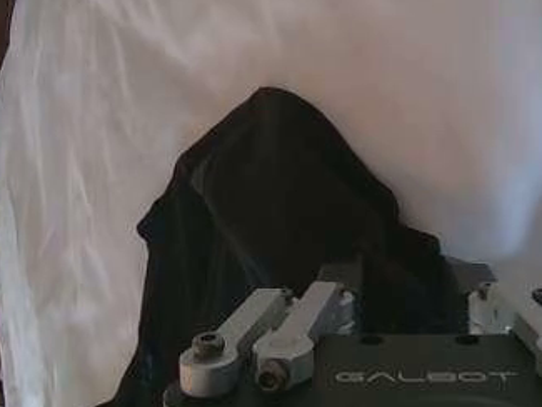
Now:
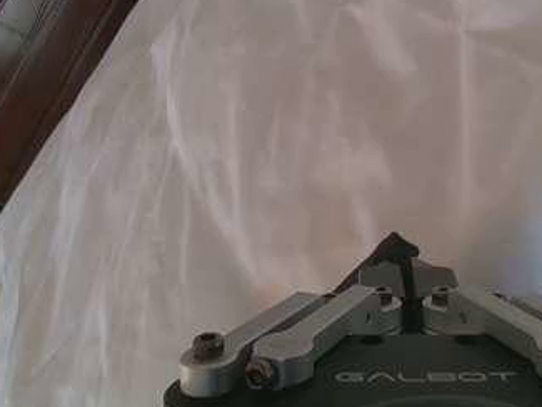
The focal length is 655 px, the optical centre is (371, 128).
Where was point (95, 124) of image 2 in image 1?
[29, 29]
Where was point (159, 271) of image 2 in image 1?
[109, 106]
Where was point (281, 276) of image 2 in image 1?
[202, 38]
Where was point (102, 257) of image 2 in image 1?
[66, 131]
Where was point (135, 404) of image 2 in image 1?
[120, 219]
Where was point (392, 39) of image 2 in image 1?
out of view
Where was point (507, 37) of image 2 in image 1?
out of view
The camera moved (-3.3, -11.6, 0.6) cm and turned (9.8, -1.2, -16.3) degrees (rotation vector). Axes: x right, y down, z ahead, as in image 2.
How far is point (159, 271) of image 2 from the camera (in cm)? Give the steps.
Same point in image 1: (109, 106)
Lens distortion: small
With the camera's turn undone = (109, 106) rotated by (-9.8, 1.2, 16.3) degrees = (126, 146)
Disparity in y = 146 − 271 = -125 px
Pixels from centre = 146 − 128 = 18 px
Depth = (focal length × move down − pixels from centre × move ahead) ÷ disparity = (655 × (-11.6) − 18 × 0.6) ÷ (-125) = (-7598 − 10.8) ÷ (-125) = -7608.8 ÷ (-125) = 60.9 cm
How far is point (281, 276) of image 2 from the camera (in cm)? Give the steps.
Same point in image 1: (202, 38)
Lens distortion: small
With the camera's turn undone = (202, 38) rotated by (-9.8, 1.2, 16.3) degrees = (234, 108)
Disparity in y = 108 − 276 = -168 px
Pixels from centre = 108 − 128 = -20 px
Depth = (focal length × move down − pixels from centre × move ahead) ÷ disparity = (655 × (-11.6) − (-20) × 0.6) ÷ (-168) = (-7598 − (-12)) ÷ (-168) = -7586 ÷ (-168) = 45.2 cm
